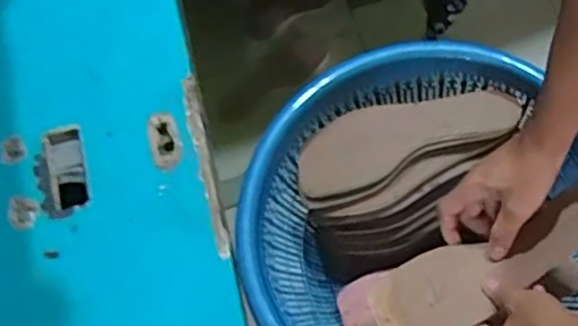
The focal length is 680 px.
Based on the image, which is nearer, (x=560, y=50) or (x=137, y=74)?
(x=560, y=50)

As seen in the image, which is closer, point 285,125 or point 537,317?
point 537,317

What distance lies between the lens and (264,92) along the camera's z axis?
4.461ft

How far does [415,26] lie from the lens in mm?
1341

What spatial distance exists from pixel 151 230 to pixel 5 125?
0.617ft

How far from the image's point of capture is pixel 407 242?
76.8cm

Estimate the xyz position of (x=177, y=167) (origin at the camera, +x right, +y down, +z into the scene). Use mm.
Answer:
(-104, 5, 695)

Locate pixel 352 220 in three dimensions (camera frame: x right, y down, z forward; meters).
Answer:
(0.070, 0.063, 0.728)

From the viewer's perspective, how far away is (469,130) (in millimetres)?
715

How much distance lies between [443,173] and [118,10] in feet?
1.273

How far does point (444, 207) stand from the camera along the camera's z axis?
60.5cm

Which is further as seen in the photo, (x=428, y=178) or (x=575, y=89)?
(x=428, y=178)

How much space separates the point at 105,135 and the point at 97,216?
0.081m

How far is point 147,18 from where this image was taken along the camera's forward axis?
2.519 feet

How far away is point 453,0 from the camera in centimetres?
134.1

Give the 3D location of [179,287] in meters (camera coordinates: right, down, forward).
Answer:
(-0.099, 0.119, 0.666)

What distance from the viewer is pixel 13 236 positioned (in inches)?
27.75

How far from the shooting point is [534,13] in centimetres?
130.1

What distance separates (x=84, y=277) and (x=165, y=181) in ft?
0.385

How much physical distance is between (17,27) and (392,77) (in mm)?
397

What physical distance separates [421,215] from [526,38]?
0.705 metres
